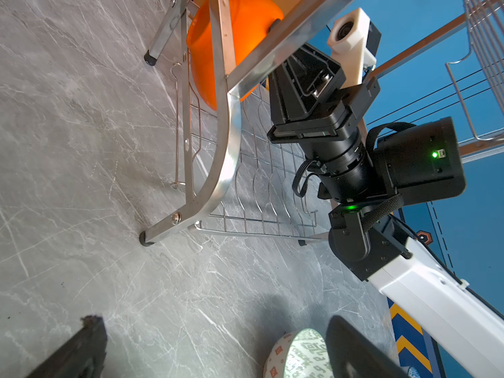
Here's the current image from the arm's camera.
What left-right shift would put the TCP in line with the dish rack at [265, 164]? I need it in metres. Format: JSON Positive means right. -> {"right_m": 0.095}
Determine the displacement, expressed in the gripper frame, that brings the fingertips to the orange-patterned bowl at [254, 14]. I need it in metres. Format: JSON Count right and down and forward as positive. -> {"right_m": 0.035, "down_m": -0.133, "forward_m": 0.185}
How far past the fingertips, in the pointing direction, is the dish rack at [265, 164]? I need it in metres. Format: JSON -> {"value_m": 0.350}
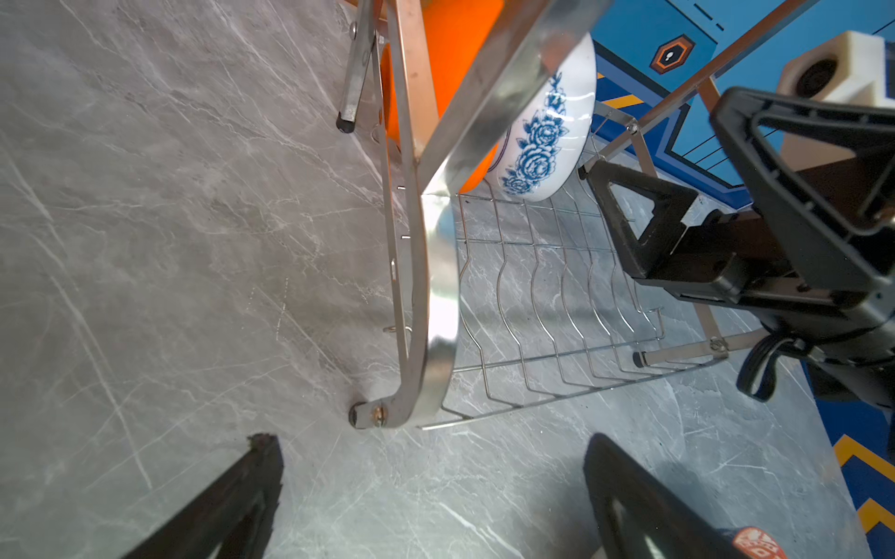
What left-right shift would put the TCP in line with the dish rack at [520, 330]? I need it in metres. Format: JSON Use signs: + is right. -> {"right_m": 0.081}
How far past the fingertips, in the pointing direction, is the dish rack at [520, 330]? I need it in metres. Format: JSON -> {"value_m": 0.177}
